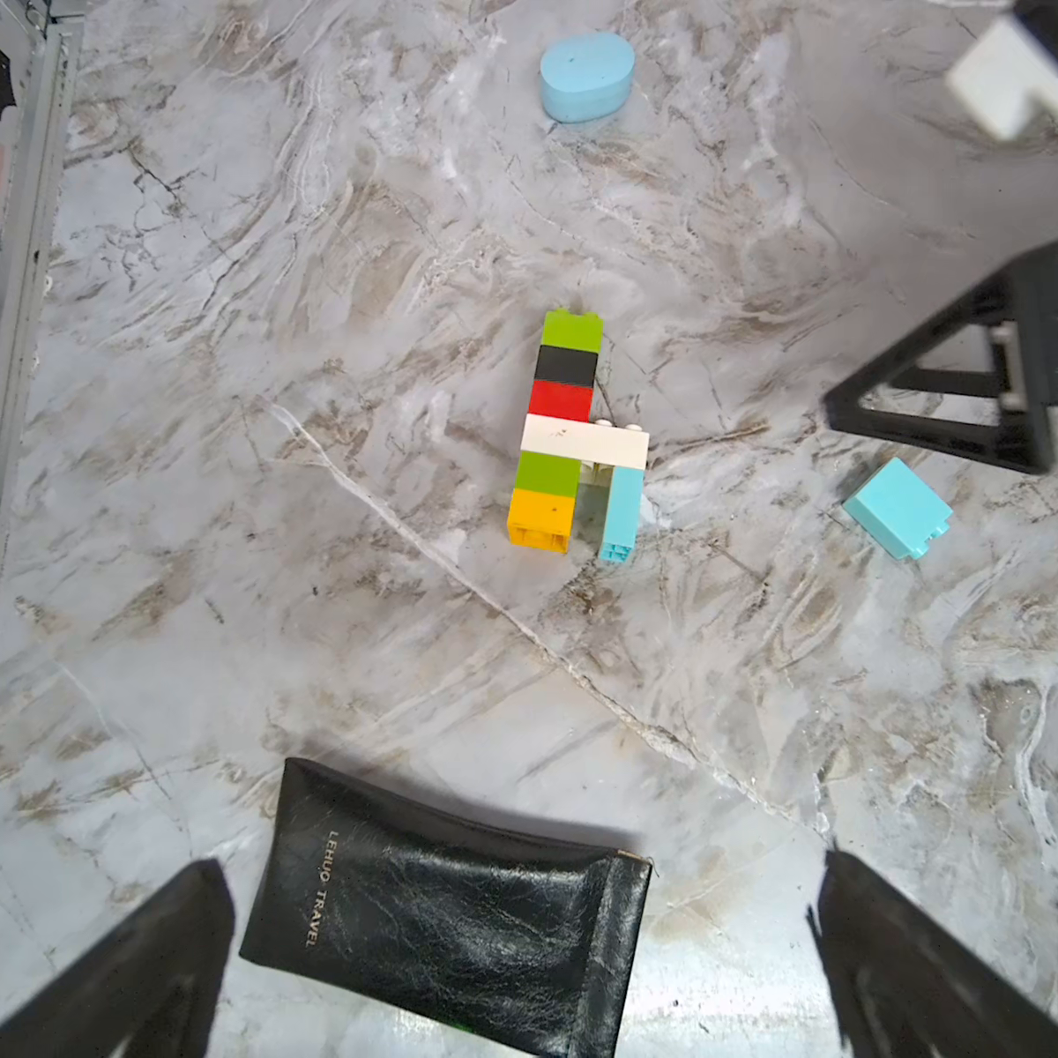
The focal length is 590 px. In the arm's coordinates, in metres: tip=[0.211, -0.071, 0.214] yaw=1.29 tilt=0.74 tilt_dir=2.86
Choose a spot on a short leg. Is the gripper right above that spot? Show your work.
Short leg: pixel (622, 513)
Going straight down, the gripper lands at: (523, 779)
Gap right in the picture ≈ 0.050 m
Gap up in the picture ≈ 0.120 m
Picture right, in the arm's axes = (cos(yaw), sin(yaw)) = (cos(1.29), sin(1.29)) = (0.277, 0.961)
Picture up, in the arm's axes = (-sin(yaw), cos(yaw)) = (-0.961, 0.277)
Move = gap right · picture right + gap up · picture up = 0.050 · (0.277, 0.961) + 0.120 · (-0.961, 0.277) = (-0.101, 0.081) m
Goal = tip + move = (0.211, -0.071) + (-0.101, 0.081) = (0.110, 0.010) m
Distance to move = √((-0.101)² + 0.081²) = 0.129 m
Lined up (within 0.02 m)? 0.129 ≥ 0.02, so no
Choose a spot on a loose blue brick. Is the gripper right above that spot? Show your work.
Loose blue brick: pixel (897, 507)
Going straight down, the gripper lands at: (523, 779)
Gap right in the picture ≈ 0.196 m
Gap up in the picture ≈ 0.128 m
Picture right, in the arm's axes = (cos(yaw), sin(yaw)) = (cos(1.29), sin(1.29)) = (0.277, 0.961)
Picture up, in the arm's axes = (-sin(yaw), cos(yaw)) = (-0.961, 0.277)
Move = gap right · picture right + gap up · picture up = 0.196 · (0.277, 0.961) + 0.128 · (-0.961, 0.277) = (-0.069, 0.224) m
Goal = tip + move = (0.211, -0.071) + (-0.069, 0.224) = (0.142, 0.153) m
Distance to move = √((-0.069)² + 0.224²) = 0.234 m
Lined up (within 0.02 m)? 0.234 ≥ 0.02, so no
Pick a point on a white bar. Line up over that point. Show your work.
White bar: pixel (583, 442)
Going straight down, the gripper lands at: (523, 779)
Gap right in the picture ≈ 0.031 m
Gap up in the picture ≈ 0.158 m
Picture right, in the arm's axes = (cos(yaw), sin(yaw)) = (cos(1.29), sin(1.29)) = (0.277, 0.961)
Picture up, in the arm's axes = (-sin(yaw), cos(yaw)) = (-0.961, 0.277)
Move = gap right · picture right + gap up · picture up = 0.031 · (0.277, 0.961) + 0.158 · (-0.961, 0.277) = (-0.143, 0.074) m
Goal = tip + move = (0.211, -0.071) + (-0.143, 0.074) = (0.068, 0.003) m
Distance to move = √((-0.143)² + 0.074²) = 0.161 m
Lined up before the move (within 0.02 m)? 0.161 ≥ 0.02, so no
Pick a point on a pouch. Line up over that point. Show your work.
Pouch: pixel (445, 925)
Going straight down, the gripper lands at: (523, 779)
Gap right in the picture ≈ -0.036 m
Gap up in the picture ≈ -0.056 m
Picture right, in the arm's axes = (cos(yaw), sin(yaw)) = (cos(1.29), sin(1.29)) = (0.277, 0.961)
Picture up, in the arm's axes = (-sin(yaw), cos(yaw)) = (-0.961, 0.277)
Move = gap right · picture right + gap up · picture up = -0.036 · (0.277, 0.961) + (-0.056) · (-0.961, 0.277) = (0.044, -0.050) m
Goal = tip + move = (0.211, -0.071) + (0.044, -0.050) = (0.255, -0.121) m
Distance to move = √(0.044² + (-0.050)²) = 0.067 m
Lined up before the move (within 0.02 m)? 0.067 ≥ 0.02, so no
